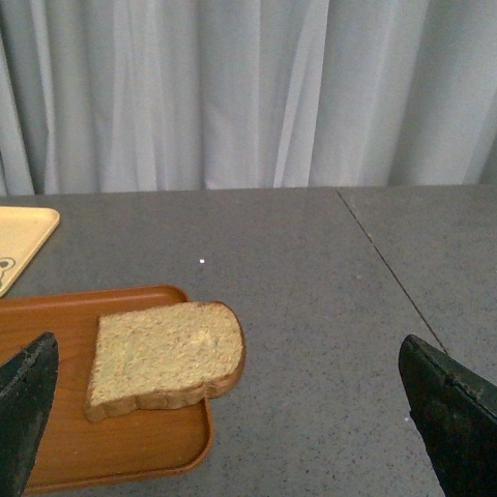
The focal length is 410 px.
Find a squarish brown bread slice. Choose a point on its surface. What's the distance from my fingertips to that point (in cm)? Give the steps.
Where the fingertips would meet: pixel (227, 346), depth ≈ 10.0 cm
Squarish brown bread slice: pixel (163, 358), depth ≈ 37.1 cm
Ahead = object depth - fingertip depth = 37.1 - 10.0 = 27.1 cm
Right of the fingertips ≈ -3.7 cm
Down from the fingertips ≈ 7.2 cm
Straight-line distance = √(ahead² + right² + down²) = √(27.1² + (-3.7)² + 7.2²) = 28.3 cm
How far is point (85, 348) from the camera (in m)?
0.42
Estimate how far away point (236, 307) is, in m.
0.47
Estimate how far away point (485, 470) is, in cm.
7.3
